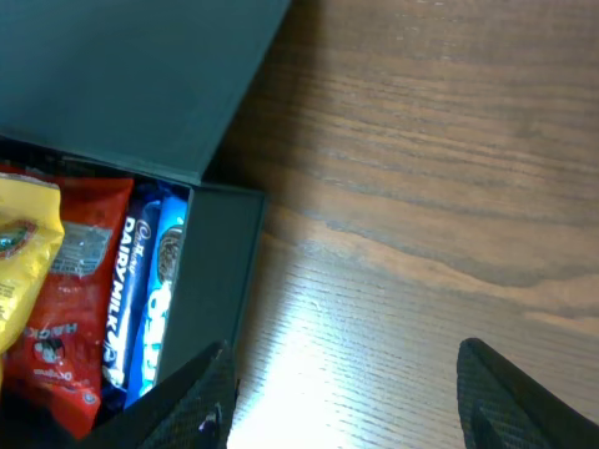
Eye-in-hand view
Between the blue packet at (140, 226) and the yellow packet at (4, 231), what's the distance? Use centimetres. roughly 6.5 centimetres
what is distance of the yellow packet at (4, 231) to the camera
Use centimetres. 21.1 centimetres.
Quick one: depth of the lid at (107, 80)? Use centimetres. Roughly 21.6 centimetres from the viewpoint.
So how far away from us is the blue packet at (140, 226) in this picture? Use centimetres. Roughly 24.4 centimetres.
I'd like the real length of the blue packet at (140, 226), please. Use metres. It comes to about 0.146 metres.
